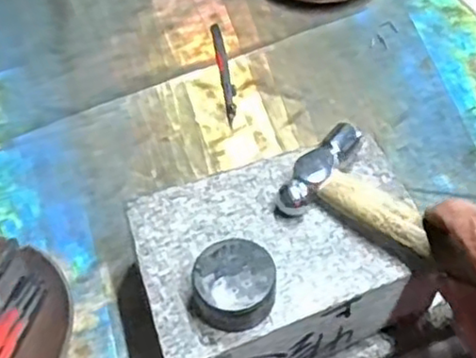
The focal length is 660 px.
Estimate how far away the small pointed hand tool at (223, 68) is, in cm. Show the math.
Edges: (212, 24), (232, 127)
True span across the line of sight ≈ 7.9 cm
Span in pixels = sqrt((232 - 212)^2 + (127 - 24)^2) = 105 px
Depth = focal length * true span / span in pixels = 660 * 7.9 / 105 = 49.7 cm
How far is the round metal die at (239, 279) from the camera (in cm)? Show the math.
Edges: (233, 238), (233, 332)
True span across the line of sight ≈ 4.3 cm
Span in pixels = 332 - 238 = 94 px
Depth = focal length * true span / span in pixels = 660 * 4.3 / 94 = 30.2 cm
